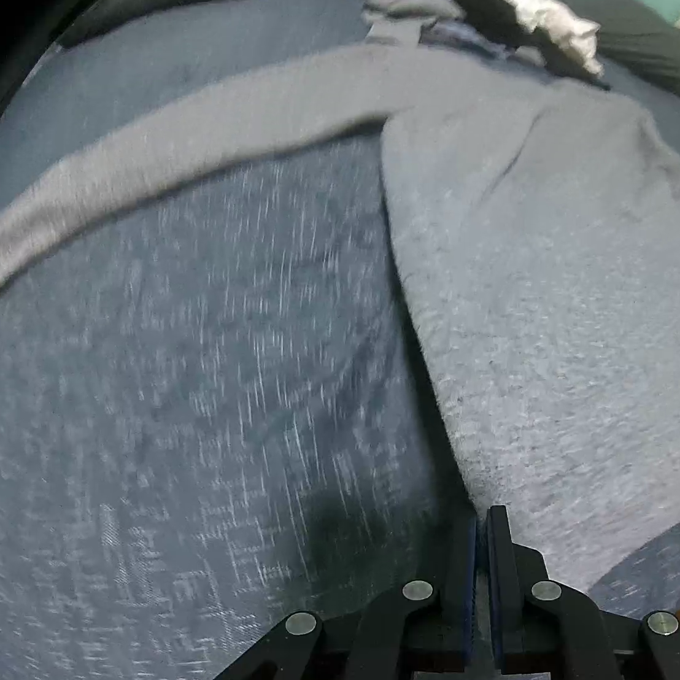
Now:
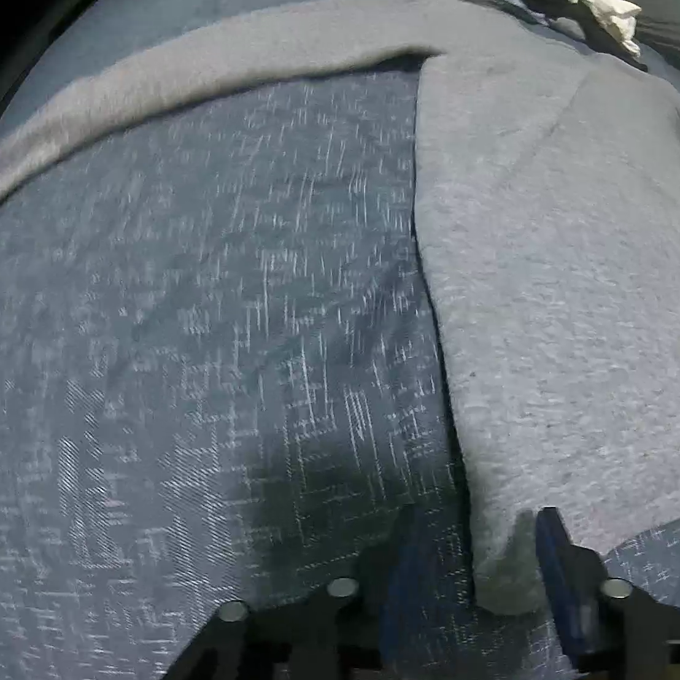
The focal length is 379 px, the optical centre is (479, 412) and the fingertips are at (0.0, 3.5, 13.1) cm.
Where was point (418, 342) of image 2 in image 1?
[390, 407]
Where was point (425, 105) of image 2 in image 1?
[390, 160]
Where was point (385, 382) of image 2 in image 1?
[365, 443]
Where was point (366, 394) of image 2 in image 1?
[350, 455]
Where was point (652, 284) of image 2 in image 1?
[617, 306]
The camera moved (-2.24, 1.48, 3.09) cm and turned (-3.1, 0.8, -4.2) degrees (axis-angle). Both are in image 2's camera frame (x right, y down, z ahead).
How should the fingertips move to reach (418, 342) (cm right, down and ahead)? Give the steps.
Same point in image 1: (390, 407)
Lens distortion: small
Corrected for the turn = (390, 407) rotated by (3.1, -0.8, 4.2) degrees = (386, 380)
Disparity in y = 380 - 342 = 38 px
Pixels from centre = 380 - 412 = -32 px
Depth = (focal length × move down - pixels from centre × move ahead) / disparity = (379 × 1.48 - (-32) × 3.09) / 38 = (560.92 - (-98.88)) / 38 = 659.8 / 38 = 17.4 cm
Right of the camera = (x - centre x) × depth / focal length = (418 - 479) × 17.4 / 379 = -2.8 cm
Down from the camera = (y - centre y) × depth / focal length = (342 - 412) × 17.4 / 379 = -3.2 cm
From the fingertips = (right, down, depth) - fingertips = (-2.8, -3.2, 17.4) - (0.0, 3.5, 13.1) = (-2.8, -6.7, 4.3) cm
Between the fingers? no
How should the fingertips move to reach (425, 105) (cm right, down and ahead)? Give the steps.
Same point in image 1: (390, 160)
Lens distortion: too large to triangulate
Depth ≈ 19.2 cm
Right of the camera ≈ -3.7 cm
Down from the camera ≈ -20.8 cm
From the fingertips = (right, down, depth) - fingertips = (-3.7, -20.8, 19.2) - (0.0, 3.5, 13.1) = (-3.7, -24.3, 6.1) cm
Between the fingers? no
